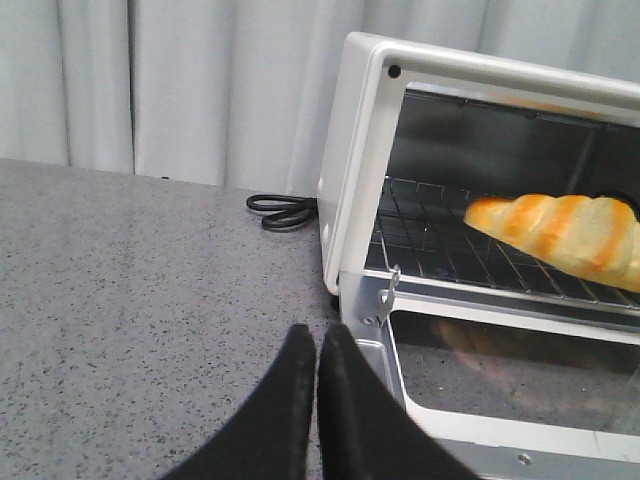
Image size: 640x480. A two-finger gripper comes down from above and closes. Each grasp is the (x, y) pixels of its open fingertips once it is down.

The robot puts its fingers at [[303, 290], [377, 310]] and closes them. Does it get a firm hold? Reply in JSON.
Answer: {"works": false, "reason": "finger_hits_object"}

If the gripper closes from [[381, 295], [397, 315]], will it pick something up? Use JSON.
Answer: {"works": false, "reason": "blocked"}

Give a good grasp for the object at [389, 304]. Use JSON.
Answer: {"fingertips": [[359, 297], [417, 312]]}

